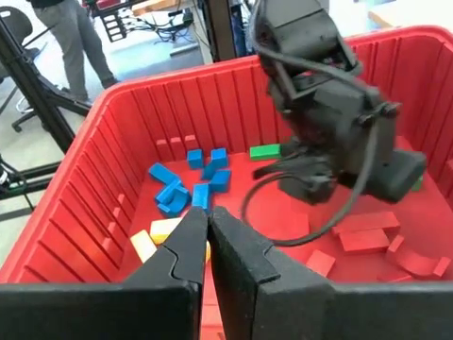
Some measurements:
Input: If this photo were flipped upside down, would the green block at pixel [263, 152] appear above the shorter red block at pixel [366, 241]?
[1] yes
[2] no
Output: [2]
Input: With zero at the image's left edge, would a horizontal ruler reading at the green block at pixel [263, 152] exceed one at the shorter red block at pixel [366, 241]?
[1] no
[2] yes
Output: [1]
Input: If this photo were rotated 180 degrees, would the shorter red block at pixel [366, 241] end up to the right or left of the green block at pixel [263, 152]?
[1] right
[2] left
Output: [2]
